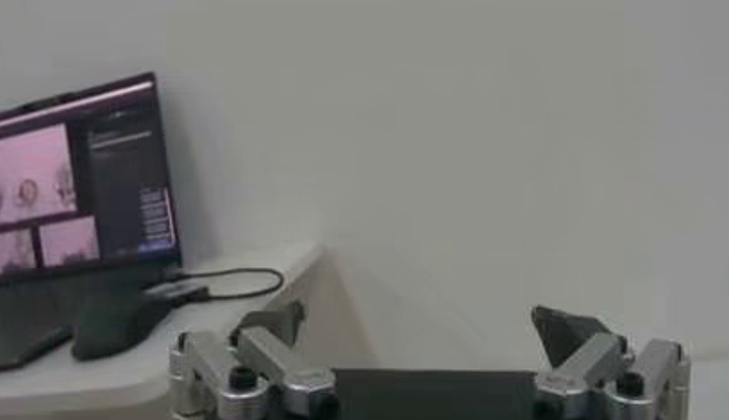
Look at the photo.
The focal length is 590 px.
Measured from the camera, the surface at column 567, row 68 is 63.3 cm away.
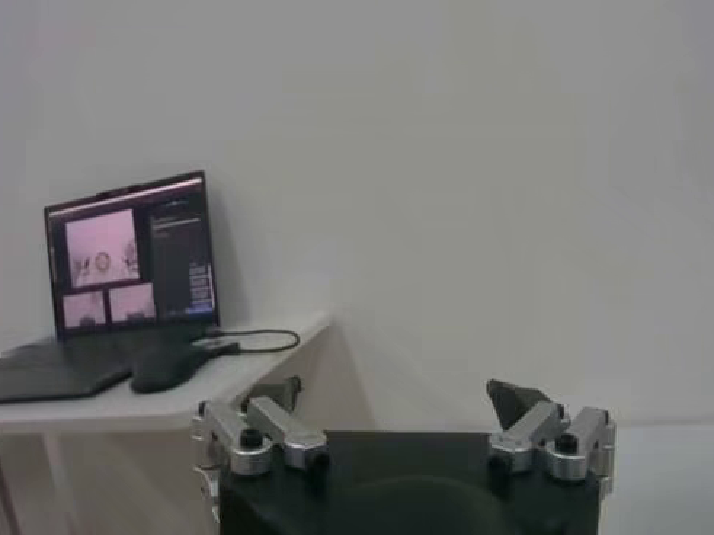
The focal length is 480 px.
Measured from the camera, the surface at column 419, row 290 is 71.2 cm away.
